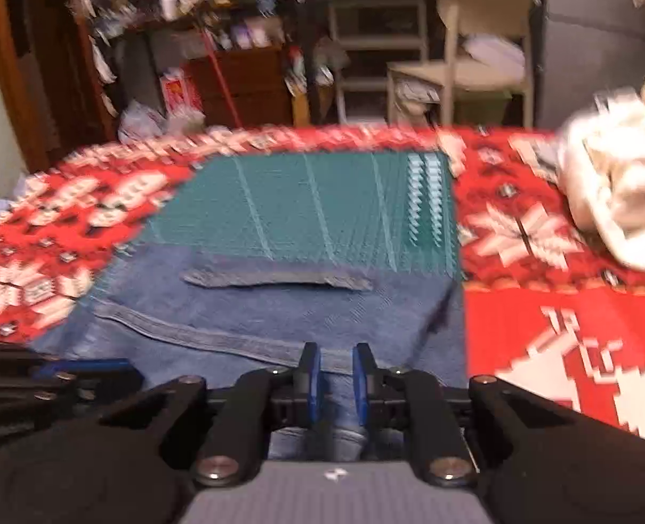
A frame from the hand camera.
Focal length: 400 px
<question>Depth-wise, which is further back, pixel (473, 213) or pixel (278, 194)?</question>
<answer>Pixel (278, 194)</answer>
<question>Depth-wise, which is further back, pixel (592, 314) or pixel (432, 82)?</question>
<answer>Pixel (432, 82)</answer>
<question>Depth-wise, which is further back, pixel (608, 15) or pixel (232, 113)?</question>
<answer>Pixel (232, 113)</answer>
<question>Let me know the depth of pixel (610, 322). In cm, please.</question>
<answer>Approx. 21.2 cm</answer>
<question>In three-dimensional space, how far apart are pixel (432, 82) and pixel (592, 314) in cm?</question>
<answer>Approx. 96.0 cm</answer>
